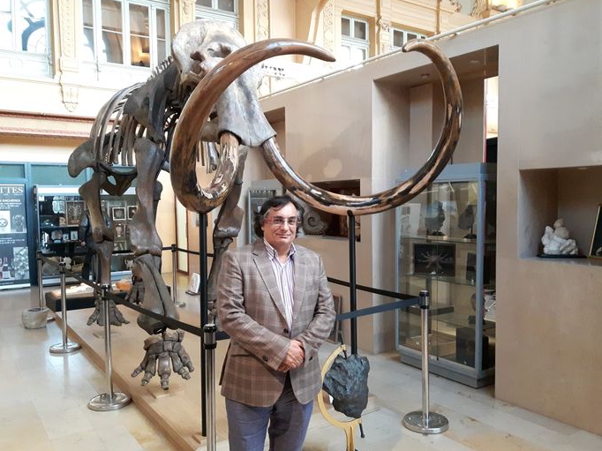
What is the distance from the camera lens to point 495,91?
1242 centimetres

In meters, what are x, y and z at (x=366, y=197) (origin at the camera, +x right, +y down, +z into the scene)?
(0.40, -0.17, 3.08)

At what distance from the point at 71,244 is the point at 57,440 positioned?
6956 millimetres

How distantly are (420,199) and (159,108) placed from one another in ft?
8.31

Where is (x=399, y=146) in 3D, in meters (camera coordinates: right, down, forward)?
(1.04, -0.83, 5.31)

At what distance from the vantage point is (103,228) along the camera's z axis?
5.14m

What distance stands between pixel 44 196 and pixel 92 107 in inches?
76.2

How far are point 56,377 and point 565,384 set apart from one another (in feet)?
13.9

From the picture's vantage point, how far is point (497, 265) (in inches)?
158

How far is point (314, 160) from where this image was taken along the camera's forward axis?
5.84 m

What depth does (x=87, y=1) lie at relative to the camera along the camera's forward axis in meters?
9.90

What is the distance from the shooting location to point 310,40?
11285mm

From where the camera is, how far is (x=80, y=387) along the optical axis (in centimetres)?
433

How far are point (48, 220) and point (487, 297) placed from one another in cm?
833

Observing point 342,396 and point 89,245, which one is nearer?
point 342,396

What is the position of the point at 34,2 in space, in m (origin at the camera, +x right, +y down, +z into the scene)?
(-5.01, -4.20, 9.45)

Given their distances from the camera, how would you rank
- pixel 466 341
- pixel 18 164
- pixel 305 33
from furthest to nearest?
pixel 305 33
pixel 18 164
pixel 466 341

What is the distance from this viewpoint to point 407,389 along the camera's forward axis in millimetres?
4299

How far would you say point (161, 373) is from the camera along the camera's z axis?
3.67 meters

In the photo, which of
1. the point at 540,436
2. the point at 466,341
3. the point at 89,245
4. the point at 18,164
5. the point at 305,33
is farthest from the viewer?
the point at 305,33

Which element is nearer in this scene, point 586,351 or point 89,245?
point 586,351

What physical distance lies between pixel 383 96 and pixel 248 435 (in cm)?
387

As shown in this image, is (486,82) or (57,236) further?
(57,236)
